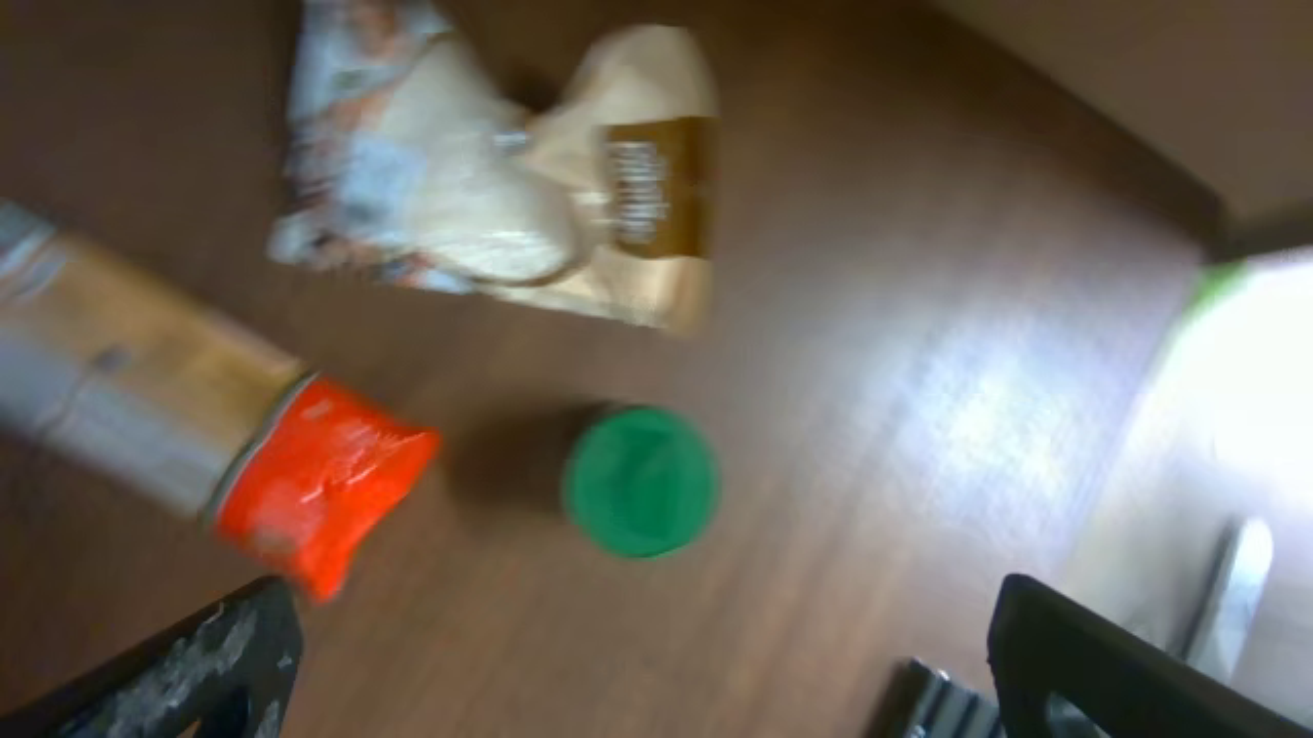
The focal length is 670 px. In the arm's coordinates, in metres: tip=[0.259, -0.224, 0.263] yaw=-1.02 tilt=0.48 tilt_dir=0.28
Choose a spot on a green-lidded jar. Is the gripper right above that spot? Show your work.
Green-lidded jar: pixel (641, 480)
Going straight down, the gripper lands at: (590, 464)
Gap right in the image ≈ 0.022 m
Gap up in the image ≈ -0.008 m
Image right, in the arm's axes = (cos(yaw), sin(yaw)) = (cos(-1.02), sin(-1.02)) = (0.523, -0.852)
Image up, in the arm's axes = (-sin(yaw), cos(yaw)) = (0.852, 0.523)
Move = gap right × image right + gap up × image up = 0.022 × (0.523, -0.852) + (-0.008) × (0.852, 0.523) = (0.005, -0.023) m
Target = tip + move = (0.259, -0.224) + (0.005, -0.023) = (0.264, -0.247) m
Distance to move = √(0.005² + (-0.023)²) = 0.024 m
Lined up (within 0.02 m)? 0.024 ≥ 0.02, so no
